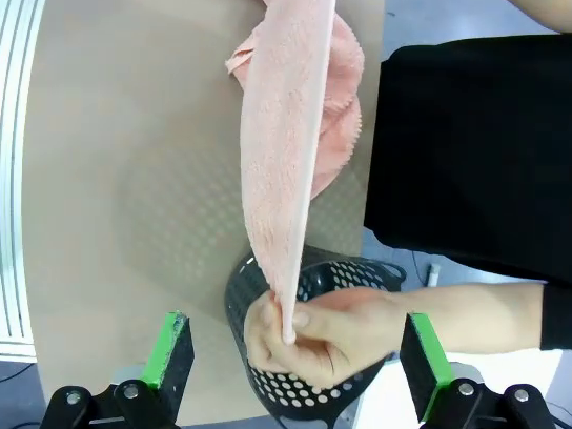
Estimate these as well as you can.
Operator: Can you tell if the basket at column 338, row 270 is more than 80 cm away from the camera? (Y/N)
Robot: N
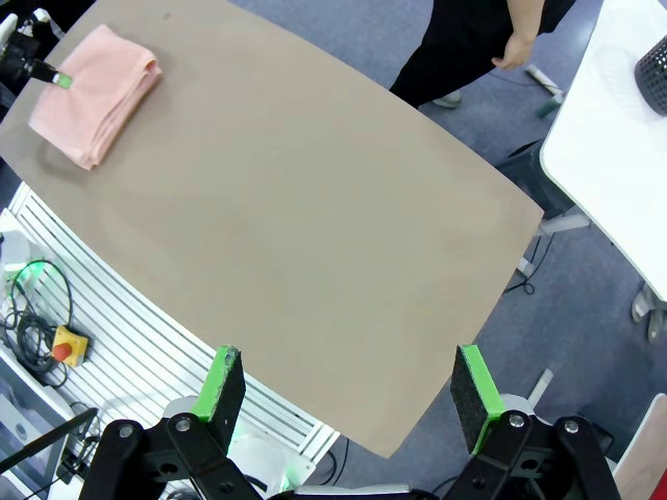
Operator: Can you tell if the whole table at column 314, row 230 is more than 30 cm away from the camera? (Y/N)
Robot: Y
